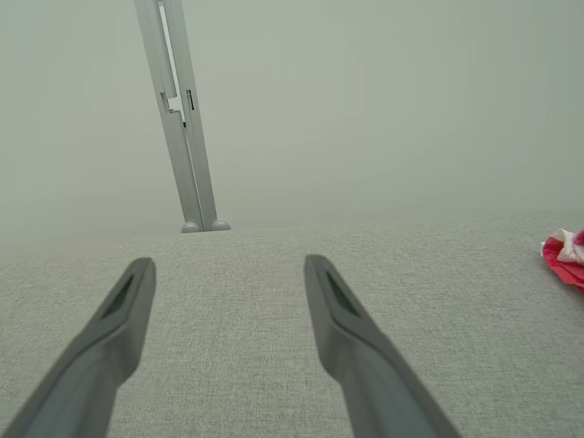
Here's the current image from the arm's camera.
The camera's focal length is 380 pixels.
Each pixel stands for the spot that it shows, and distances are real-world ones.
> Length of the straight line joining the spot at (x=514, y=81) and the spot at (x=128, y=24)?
0.645 m
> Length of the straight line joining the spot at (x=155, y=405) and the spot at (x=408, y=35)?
0.647 m
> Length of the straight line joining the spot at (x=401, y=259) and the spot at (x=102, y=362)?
0.330 m
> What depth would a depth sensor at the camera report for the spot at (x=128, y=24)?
0.621 m
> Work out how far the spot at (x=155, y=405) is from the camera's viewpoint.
0.224 m
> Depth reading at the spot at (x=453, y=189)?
0.760 m
